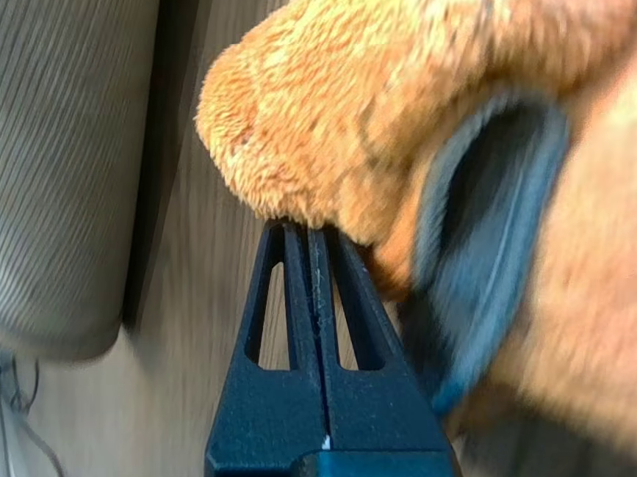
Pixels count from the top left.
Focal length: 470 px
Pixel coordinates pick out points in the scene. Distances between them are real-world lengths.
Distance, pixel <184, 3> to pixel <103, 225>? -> My estimate is 14.0 cm.
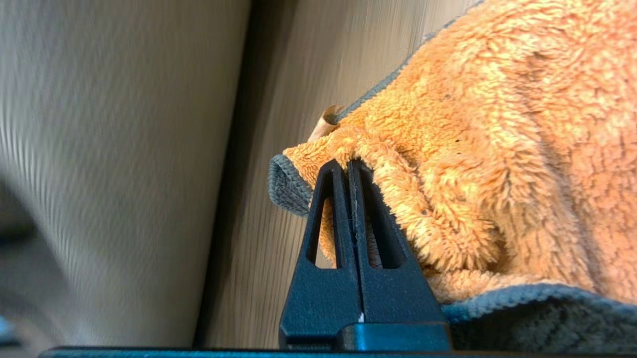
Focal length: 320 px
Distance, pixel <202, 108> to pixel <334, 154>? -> My estimate is 12.8 cm.
